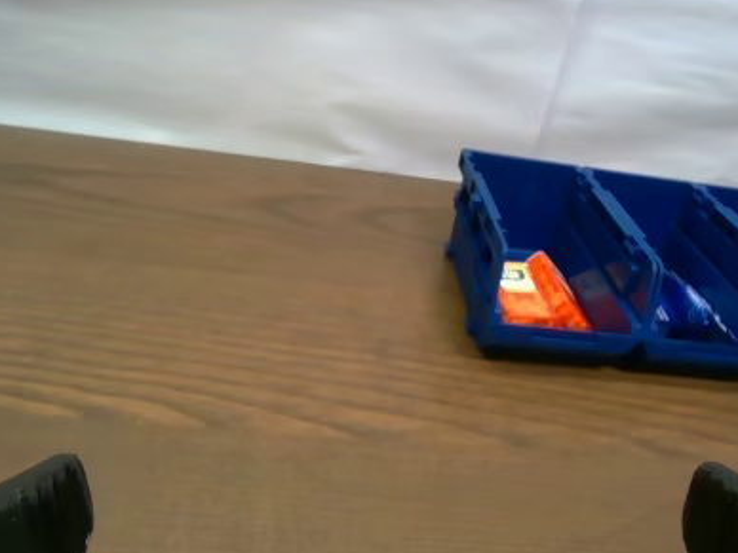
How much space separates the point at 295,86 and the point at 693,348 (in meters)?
0.388

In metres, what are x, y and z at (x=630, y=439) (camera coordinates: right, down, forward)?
(0.151, 0.094, 0.354)

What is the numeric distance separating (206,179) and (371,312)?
0.226 m

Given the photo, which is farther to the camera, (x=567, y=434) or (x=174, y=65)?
(x=174, y=65)

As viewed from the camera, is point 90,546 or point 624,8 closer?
point 90,546

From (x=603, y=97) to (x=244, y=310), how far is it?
0.389 m

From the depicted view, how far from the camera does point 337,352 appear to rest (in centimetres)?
38.0

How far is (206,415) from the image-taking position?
1.059 ft

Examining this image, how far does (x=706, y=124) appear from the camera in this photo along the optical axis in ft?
1.915

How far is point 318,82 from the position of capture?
556 mm

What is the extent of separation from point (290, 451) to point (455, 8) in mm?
395

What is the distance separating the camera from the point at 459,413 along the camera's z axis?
0.352 meters

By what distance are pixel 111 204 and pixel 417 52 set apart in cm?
28.9

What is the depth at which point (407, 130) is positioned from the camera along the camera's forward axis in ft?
1.908

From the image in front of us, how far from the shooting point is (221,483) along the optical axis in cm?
28.9

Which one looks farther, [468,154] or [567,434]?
[468,154]

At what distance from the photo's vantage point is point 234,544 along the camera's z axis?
265mm

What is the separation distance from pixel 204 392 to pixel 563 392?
214mm

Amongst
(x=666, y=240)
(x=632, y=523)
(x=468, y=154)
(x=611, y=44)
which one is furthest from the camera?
(x=611, y=44)

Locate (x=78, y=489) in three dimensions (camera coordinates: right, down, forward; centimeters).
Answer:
(-4.6, 3.4, 9.9)

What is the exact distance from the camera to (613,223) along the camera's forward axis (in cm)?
40.5

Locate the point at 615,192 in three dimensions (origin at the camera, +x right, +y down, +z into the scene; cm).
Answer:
(20.0, -6.8, 49.8)

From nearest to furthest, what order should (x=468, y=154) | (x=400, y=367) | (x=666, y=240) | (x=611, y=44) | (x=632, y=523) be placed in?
(x=632, y=523), (x=400, y=367), (x=468, y=154), (x=666, y=240), (x=611, y=44)
